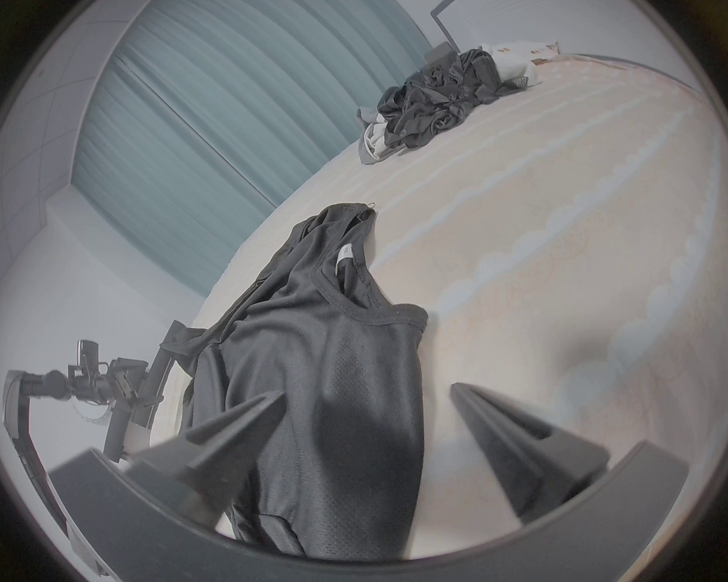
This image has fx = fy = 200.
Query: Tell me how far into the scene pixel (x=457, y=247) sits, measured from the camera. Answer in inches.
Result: 5.0
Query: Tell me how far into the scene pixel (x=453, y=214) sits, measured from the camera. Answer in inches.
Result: 5.8
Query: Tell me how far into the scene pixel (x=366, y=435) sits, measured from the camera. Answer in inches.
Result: 3.4
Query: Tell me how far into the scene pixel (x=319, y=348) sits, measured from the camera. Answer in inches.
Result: 5.7
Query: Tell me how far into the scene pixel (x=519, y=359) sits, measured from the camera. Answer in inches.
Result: 2.8
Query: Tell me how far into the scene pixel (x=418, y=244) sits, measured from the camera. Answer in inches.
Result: 6.1
